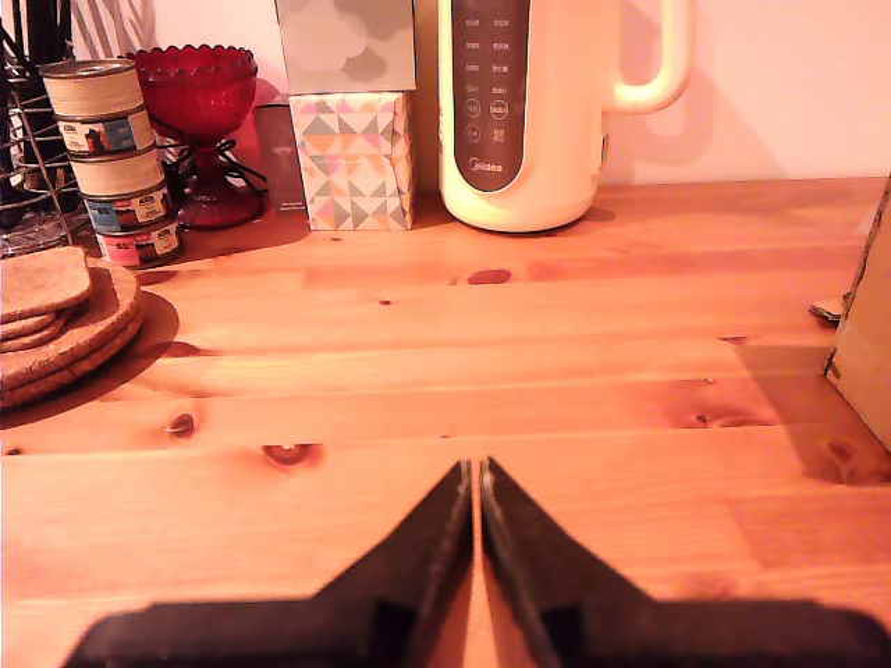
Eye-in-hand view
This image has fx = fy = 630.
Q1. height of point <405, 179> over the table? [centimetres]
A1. 4 cm

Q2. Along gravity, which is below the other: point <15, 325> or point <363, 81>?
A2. point <15, 325>

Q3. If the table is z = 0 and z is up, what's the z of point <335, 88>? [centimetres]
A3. 12 cm

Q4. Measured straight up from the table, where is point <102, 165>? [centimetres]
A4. 9 cm

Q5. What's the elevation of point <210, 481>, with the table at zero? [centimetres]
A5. 0 cm

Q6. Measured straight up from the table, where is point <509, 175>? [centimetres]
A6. 5 cm

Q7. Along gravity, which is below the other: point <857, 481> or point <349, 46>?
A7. point <857, 481>

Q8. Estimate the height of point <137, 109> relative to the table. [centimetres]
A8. 13 cm

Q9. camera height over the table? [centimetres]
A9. 23 cm

